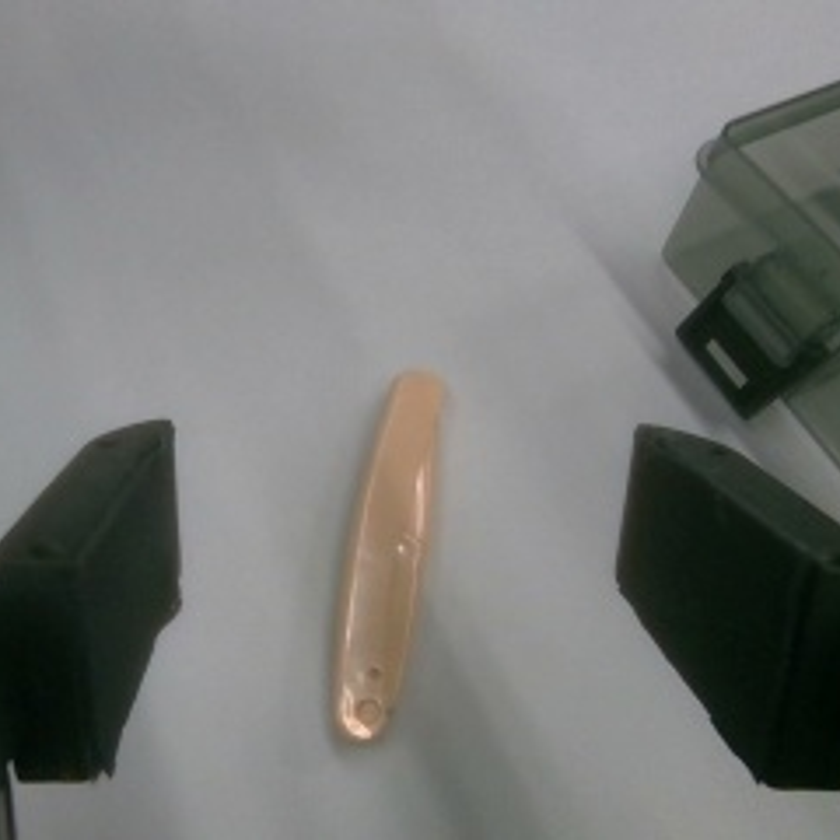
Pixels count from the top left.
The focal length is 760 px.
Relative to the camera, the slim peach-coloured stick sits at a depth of 16.3 centimeters.
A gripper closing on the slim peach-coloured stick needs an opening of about 1.7 centimeters.
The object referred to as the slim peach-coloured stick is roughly 8.2 centimeters long.
